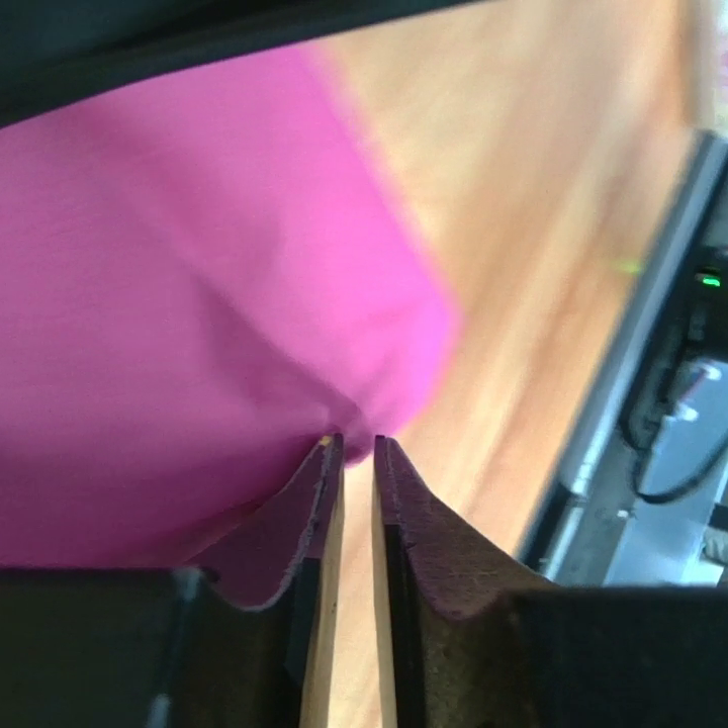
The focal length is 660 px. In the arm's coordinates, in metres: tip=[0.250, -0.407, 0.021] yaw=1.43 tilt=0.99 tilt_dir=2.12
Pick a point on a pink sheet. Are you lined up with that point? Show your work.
Pink sheet: pixel (57, 316)
Where the gripper would land if lowered vertically: (319, 439)
Offset right in the image ~ -0.059 m
Offset up in the image ~ 0.041 m
Image right, in the arm's axes = (cos(yaw), sin(yaw)) = (cos(1.43), sin(1.43)) = (0.140, 0.990)
Image up, in the arm's axes = (-sin(yaw), cos(yaw)) = (-0.990, 0.140)
Move = offset right * image right + offset up * image up = -0.059 * (0.140, 0.990) + 0.041 * (-0.990, 0.140) = (-0.049, -0.053) m
New position = tip + move = (0.250, -0.407) + (-0.049, -0.053) = (0.201, -0.460) m
Distance to move = sqrt((-0.049)**2 + (-0.053)**2) = 0.072 m
Lined up (within 0.02 m)? 0.072 >= 0.02, so no
